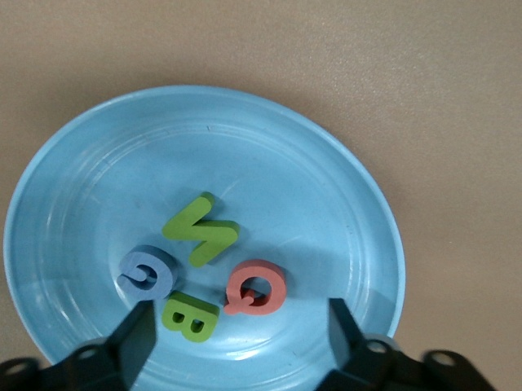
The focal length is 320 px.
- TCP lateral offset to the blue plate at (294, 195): 1.1 inches to the right
